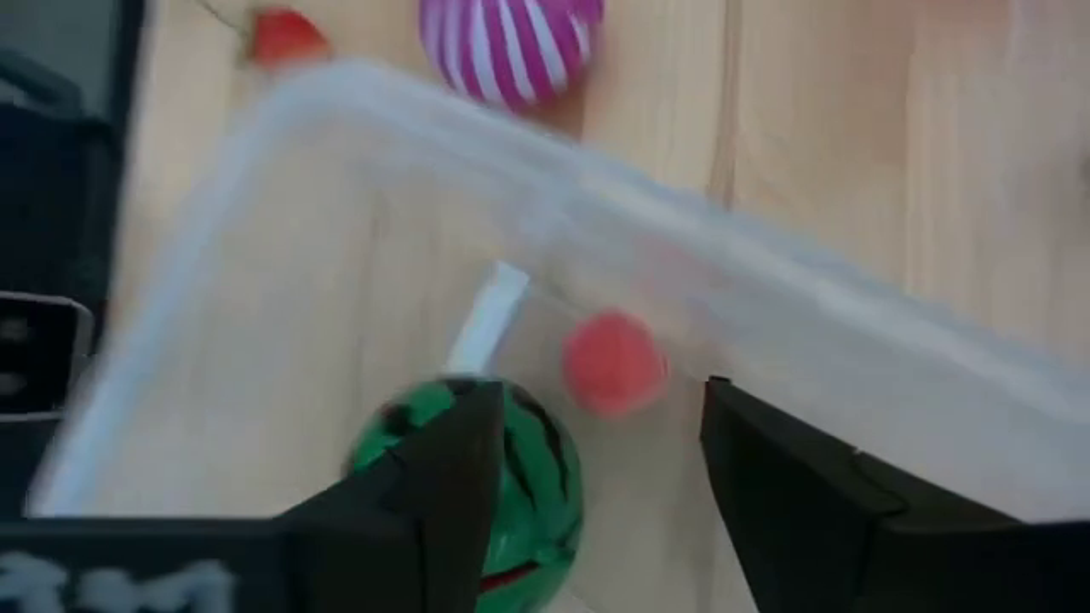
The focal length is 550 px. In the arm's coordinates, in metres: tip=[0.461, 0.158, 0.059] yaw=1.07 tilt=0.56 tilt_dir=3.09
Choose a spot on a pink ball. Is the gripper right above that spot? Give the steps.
Pink ball: at (508, 48)
Going straight down, the gripper lands at: (628, 398)
Gap right in the picture: about -0.027 m
Gap up in the picture: about 0.093 m
Picture right, in the arm's axes = (cos(yaw), sin(yaw)) = (cos(1.07), sin(1.07)) = (0.480, 0.877)
Picture up, in the arm's axes = (-sin(yaw), cos(yaw)) = (-0.877, 0.480)
Move = gap right * picture right + gap up * picture up = -0.027 * (0.480, 0.877) + 0.093 * (-0.877, 0.480) = (-0.095, 0.021) m
New position = tip + move = (0.461, 0.158) + (-0.095, 0.021) = (0.366, 0.179) m
Distance to move = sqrt((-0.095)^2 + 0.021^2) = 0.097 m
Lined up (within 0.02 m)? 0.097 >= 0.02, so no
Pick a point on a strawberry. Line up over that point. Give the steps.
Strawberry: at (290, 43)
Going straight down, the gripper lands at: (628, 398)
Gap right in the picture: about -0.111 m
Gap up in the picture: about 0.119 m
Picture right, in the arm's axes = (cos(yaw), sin(yaw)) = (cos(1.07), sin(1.07)) = (0.480, 0.877)
Picture up, in the arm's axes = (-sin(yaw), cos(yaw)) = (-0.877, 0.480)
Move = gap right * picture right + gap up * picture up = -0.111 * (0.480, 0.877) + 0.119 * (-0.877, 0.480) = (-0.158, -0.040) m
New position = tip + move = (0.461, 0.158) + (-0.158, -0.040) = (0.303, 0.118) m
Distance to move = sqrt((-0.158)^2 + (-0.040)^2) = 0.163 m
Lined up before moving (within 0.02 m)? 0.163 >= 0.02, so no
